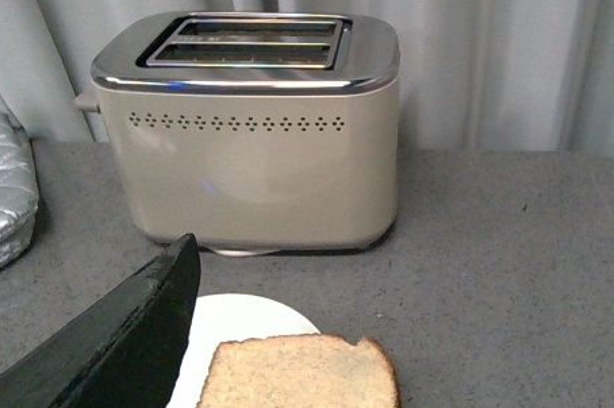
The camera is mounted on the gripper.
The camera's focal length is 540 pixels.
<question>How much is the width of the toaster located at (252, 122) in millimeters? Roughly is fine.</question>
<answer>about 236 mm</answer>
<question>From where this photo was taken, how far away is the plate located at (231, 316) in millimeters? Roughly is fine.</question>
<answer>about 428 mm</answer>
